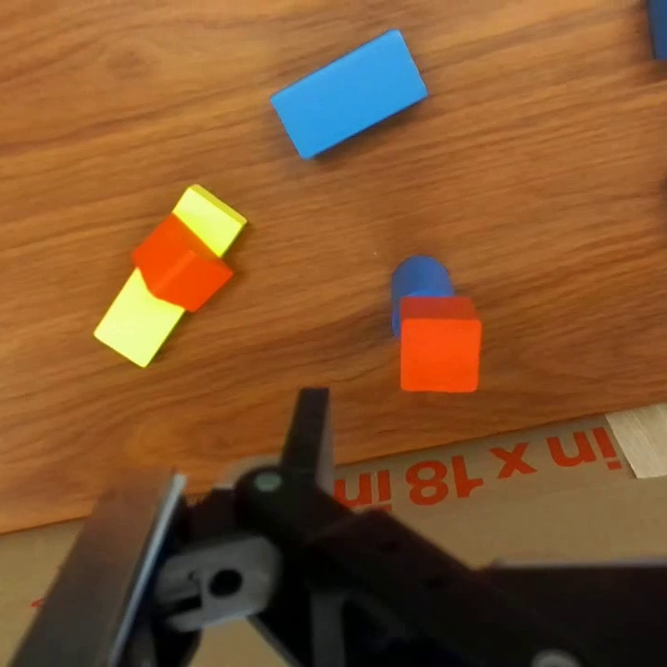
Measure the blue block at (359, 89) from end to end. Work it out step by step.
Physical size ≈ 5.8 cm
Opposite edges: (286, 129), (413, 61)
Size in the image = √((413 - 286)² + (129 - 61)²) = 144 px
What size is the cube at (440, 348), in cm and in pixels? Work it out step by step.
Physical size ≈ 3.5 cm
Opposite edges: (440, 297), (440, 391)
Size in the image = 391 - 297 = 94 px
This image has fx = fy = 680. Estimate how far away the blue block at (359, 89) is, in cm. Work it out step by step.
Distance from the camera = focal length · physical size / size in the image = 680 · 5.8 / 144 = 27.4 cm
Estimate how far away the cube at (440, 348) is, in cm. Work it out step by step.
Distance from the camera = focal length · physical size / size in the image = 680 · 3.5 / 94 = 25.3 cm
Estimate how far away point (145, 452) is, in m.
0.36
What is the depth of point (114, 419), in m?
0.35
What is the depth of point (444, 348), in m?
0.24
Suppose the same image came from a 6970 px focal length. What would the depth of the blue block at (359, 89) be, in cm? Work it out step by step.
Distance from the camera = focal length · physical size / size in the image = 6970 · 5.8 / 144 = 280.7 cm
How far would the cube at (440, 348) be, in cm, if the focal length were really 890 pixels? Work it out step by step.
Distance from the camera = focal length · physical size / size in the image = 890 · 3.5 / 94 = 33.1 cm
